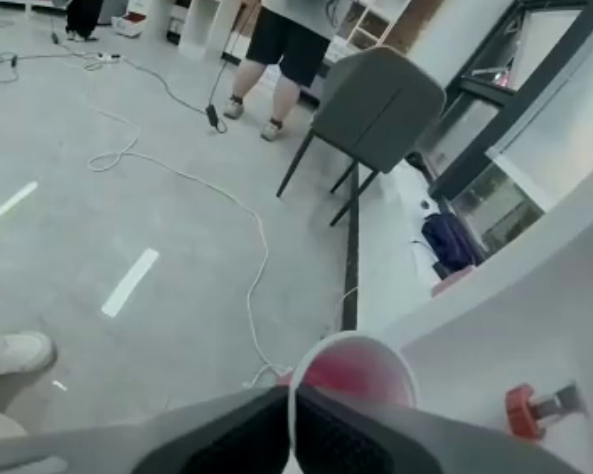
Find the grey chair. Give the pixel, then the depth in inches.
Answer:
column 378, row 107, 33.2 inches
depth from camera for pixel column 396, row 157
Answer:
38.6 inches
